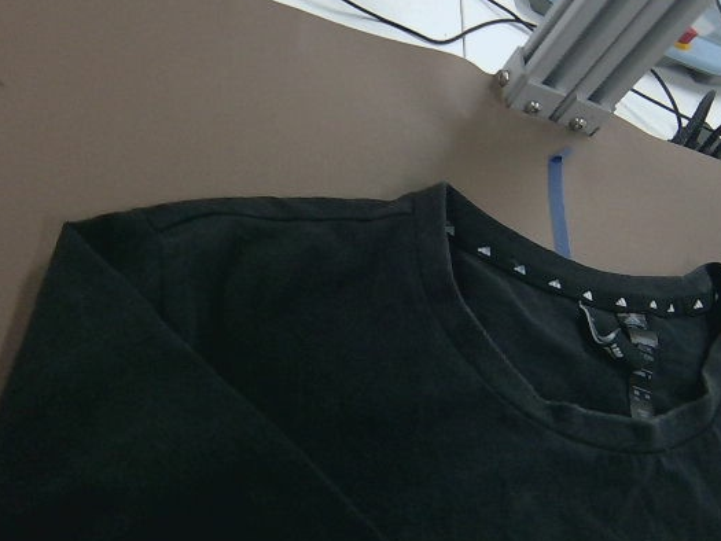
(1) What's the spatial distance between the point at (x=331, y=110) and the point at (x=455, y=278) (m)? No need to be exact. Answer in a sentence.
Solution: The point at (x=455, y=278) lies at a distance from the point at (x=331, y=110) of about 0.11 metres.
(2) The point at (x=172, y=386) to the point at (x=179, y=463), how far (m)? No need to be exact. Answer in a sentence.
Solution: The 3D distance between the point at (x=172, y=386) and the point at (x=179, y=463) comes to 0.03 metres.
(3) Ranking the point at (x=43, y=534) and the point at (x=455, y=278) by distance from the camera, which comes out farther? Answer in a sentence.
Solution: Of the point at (x=43, y=534) and the point at (x=455, y=278), the more distant from the viewpoint is the point at (x=455, y=278).
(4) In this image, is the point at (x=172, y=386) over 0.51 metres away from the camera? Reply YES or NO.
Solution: NO.
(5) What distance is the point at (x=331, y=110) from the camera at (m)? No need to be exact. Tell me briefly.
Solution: The point at (x=331, y=110) sits 0.33 metres from the camera.
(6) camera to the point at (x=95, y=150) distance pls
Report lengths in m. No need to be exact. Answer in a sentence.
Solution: The point at (x=95, y=150) has a depth from the camera of 0.27 metres.
